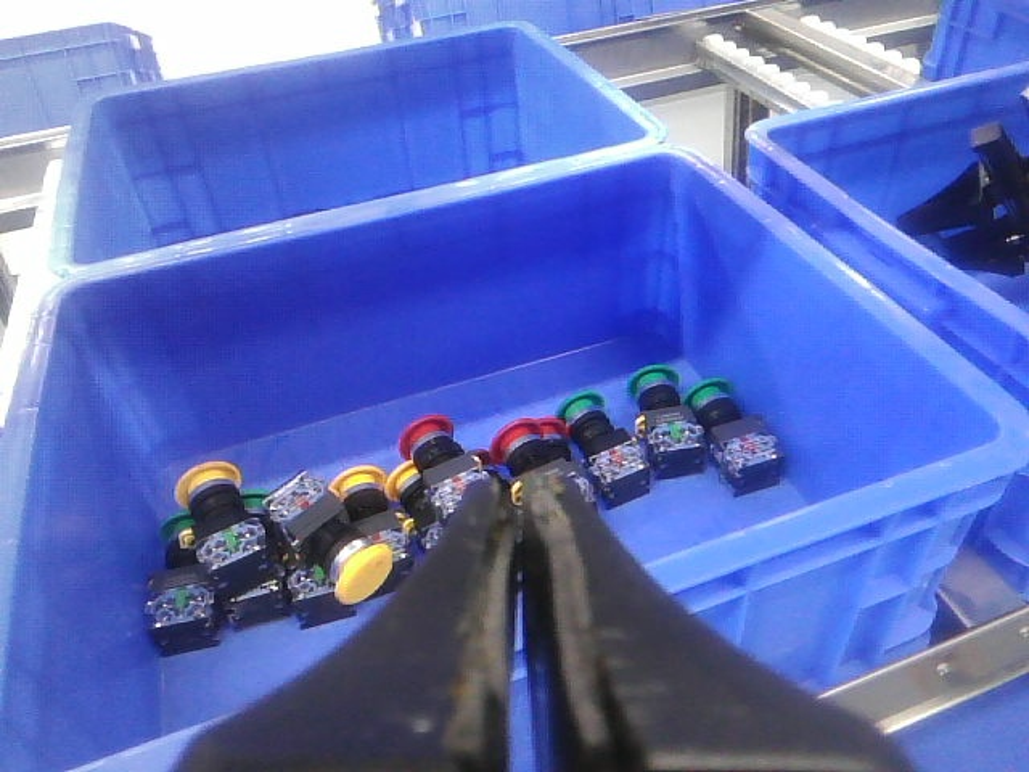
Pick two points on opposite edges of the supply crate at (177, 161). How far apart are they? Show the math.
Real size ≈ 42.5 cm
Opposite edges: (59, 188), (601, 76)
Apparent size = √((601 − 59)² + (188 − 76)²) = 553 px
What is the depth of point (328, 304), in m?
0.53
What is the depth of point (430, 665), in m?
0.06
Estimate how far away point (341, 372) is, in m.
0.57
